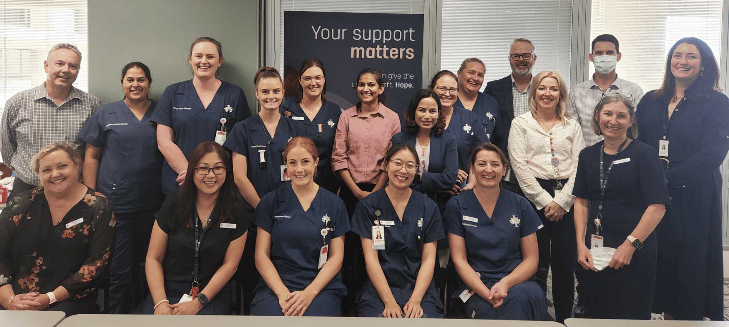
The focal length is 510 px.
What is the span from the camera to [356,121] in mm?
3146

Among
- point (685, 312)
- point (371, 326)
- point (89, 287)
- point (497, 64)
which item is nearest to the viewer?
point (371, 326)

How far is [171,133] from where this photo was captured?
314 cm

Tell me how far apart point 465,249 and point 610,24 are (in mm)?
2442

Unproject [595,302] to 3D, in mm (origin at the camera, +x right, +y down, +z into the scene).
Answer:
(1332, 800, 2947)

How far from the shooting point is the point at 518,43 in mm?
3650

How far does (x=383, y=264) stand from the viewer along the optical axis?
2.62m

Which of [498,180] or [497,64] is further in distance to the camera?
[497,64]

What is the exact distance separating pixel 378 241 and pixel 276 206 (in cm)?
55

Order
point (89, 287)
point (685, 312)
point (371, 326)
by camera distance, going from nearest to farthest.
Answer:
point (371, 326)
point (89, 287)
point (685, 312)

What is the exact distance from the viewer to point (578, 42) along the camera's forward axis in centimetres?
373

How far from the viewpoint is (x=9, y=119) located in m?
3.21

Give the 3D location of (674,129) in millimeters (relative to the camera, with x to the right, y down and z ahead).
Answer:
(1882, -209, 3104)

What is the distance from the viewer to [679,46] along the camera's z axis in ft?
10.4

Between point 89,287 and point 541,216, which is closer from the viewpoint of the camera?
point 89,287

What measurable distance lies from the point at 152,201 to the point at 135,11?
1.31 metres

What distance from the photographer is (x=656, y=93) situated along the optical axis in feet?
10.6

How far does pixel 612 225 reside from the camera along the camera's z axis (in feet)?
9.56

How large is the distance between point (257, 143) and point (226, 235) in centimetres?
67

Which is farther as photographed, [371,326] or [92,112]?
[92,112]

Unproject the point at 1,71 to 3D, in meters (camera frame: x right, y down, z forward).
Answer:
(-2.62, -0.66, 3.69)

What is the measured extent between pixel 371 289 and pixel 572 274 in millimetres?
1322

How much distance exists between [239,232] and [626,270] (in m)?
2.15
